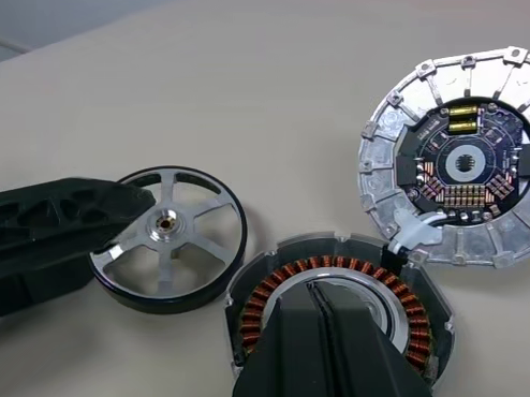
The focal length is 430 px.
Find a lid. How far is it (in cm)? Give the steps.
Pixel: (479, 152)
Edge pixels: (475, 264), (483, 53)
Size in the image = √((483 - 475)² + (264 - 53)²) = 211 px
Real size ≈ 8.5 cm
Depth = focal length × real size / size in the image = 430 × 8.5 / 211 = 17.3 cm
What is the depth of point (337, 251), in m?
0.199
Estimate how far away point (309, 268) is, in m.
0.195
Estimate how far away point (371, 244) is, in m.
0.194
